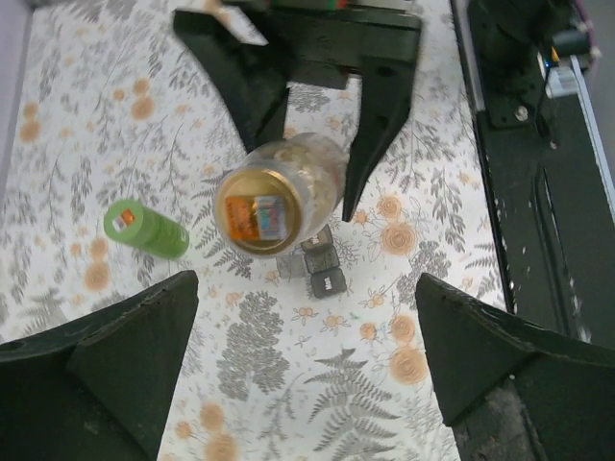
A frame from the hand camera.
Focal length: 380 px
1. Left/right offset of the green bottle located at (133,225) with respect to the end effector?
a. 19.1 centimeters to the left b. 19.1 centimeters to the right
a.
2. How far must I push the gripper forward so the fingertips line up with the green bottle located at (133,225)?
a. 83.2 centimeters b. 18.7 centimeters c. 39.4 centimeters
b.
